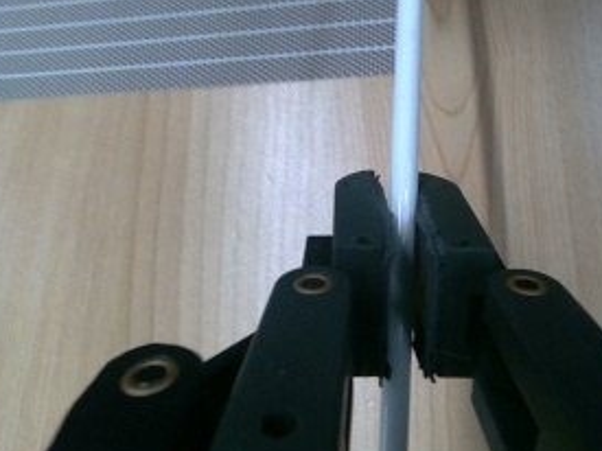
Input: For point (283, 233) and point (103, 119), which is farther from the camera?
Options: point (283, 233) | point (103, 119)
Output: point (103, 119)
Input: Which is at a greater distance from the camera, point (438, 305) or point (279, 20)?
Options: point (279, 20) | point (438, 305)
Output: point (279, 20)
Input: I'm checking: point (362, 434) further than 7.5 cm from the camera?
Options: No | Yes
Output: Yes
